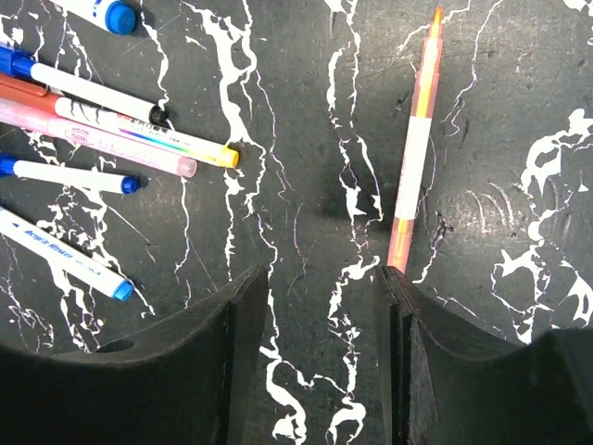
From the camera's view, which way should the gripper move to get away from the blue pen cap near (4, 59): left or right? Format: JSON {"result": "right"}
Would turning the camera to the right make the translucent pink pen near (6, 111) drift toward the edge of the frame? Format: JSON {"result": "yes"}
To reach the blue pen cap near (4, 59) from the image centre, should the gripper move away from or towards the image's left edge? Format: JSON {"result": "towards"}
